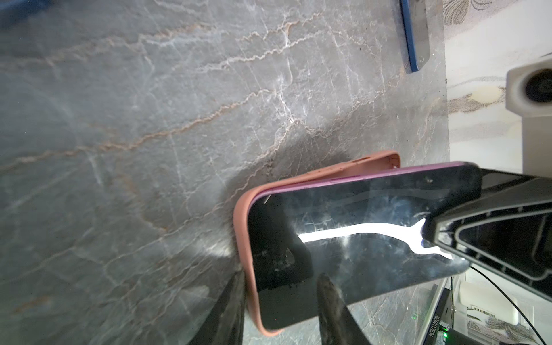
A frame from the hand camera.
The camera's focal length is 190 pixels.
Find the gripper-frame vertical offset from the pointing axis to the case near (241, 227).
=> Move 1.0 in up.
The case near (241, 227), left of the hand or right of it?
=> Left, no doubt.
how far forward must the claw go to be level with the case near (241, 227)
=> 0.3 in ahead.
